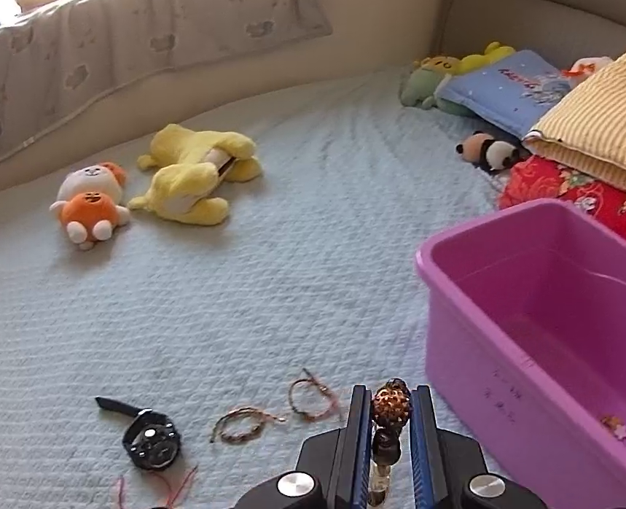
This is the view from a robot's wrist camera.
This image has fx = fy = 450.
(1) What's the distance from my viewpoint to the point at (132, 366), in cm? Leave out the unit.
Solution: 56
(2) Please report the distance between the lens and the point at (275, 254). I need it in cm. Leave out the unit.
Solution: 72
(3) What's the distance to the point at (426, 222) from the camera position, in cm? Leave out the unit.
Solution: 77
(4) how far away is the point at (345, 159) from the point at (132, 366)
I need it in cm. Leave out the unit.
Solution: 62
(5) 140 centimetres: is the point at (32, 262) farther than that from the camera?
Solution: no
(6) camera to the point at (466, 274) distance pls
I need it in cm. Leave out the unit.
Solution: 49
